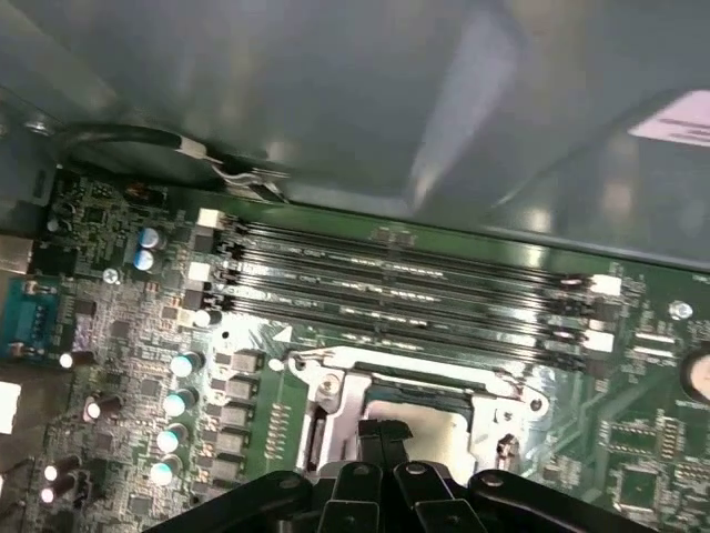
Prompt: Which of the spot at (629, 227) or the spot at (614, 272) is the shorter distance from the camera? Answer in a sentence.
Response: The spot at (629, 227) is the nearer one.

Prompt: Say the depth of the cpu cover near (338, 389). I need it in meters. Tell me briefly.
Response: Maybe 0.169 m.

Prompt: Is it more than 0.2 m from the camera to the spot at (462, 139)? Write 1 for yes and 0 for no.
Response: 0

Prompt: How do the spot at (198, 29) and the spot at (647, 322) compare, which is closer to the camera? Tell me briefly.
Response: The spot at (198, 29), it seems.

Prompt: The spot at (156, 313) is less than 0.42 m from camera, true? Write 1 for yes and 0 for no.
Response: 1

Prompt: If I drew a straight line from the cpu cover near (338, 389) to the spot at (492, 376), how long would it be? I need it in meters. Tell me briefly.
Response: About 0.060 m, straight-line.

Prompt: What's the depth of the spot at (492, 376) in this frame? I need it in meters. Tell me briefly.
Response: Around 0.172 m.

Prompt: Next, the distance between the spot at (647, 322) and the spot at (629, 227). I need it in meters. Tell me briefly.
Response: 0.059 m or so.

